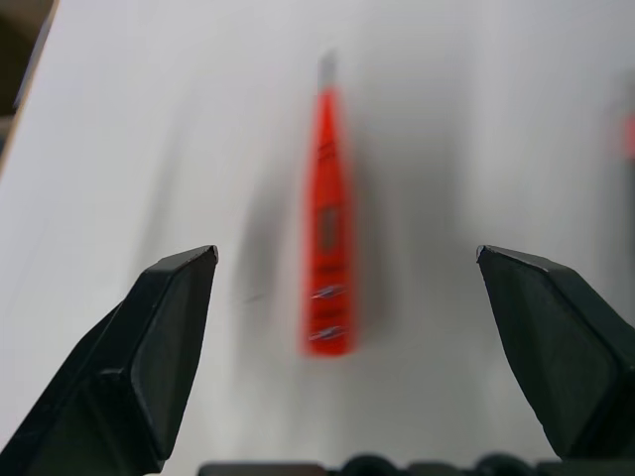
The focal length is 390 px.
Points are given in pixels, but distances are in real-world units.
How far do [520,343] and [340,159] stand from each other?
86 millimetres

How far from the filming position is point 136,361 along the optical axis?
5.9cm

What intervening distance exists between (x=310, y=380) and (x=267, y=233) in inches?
2.03

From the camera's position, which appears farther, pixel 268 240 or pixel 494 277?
pixel 268 240

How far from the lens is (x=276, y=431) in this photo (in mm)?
124

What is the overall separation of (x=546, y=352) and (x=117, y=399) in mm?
75

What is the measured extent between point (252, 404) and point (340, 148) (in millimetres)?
93

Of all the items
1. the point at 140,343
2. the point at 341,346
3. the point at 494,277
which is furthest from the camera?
the point at 341,346

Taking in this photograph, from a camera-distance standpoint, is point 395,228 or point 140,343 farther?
point 395,228

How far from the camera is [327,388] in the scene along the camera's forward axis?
125 mm

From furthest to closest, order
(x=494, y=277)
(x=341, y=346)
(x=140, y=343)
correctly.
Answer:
(x=341, y=346) → (x=494, y=277) → (x=140, y=343)

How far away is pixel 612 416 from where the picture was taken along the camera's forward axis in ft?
0.200

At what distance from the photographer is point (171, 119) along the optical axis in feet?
0.505

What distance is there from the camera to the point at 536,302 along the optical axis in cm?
7.7

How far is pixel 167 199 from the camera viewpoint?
0.147 metres

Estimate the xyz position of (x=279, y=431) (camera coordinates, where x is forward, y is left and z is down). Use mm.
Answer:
(124, 12, 61)

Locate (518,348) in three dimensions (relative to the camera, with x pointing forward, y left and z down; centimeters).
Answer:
(8.4, -4.3, 2.4)

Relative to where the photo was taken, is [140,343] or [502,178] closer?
[140,343]

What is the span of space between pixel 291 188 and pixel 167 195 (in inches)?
1.87

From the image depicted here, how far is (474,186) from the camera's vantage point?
0.138m

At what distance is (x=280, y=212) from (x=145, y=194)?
0.053 m

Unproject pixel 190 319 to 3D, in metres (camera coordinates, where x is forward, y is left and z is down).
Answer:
(0.081, 0.026, 0.017)

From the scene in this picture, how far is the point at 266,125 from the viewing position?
14.8 cm
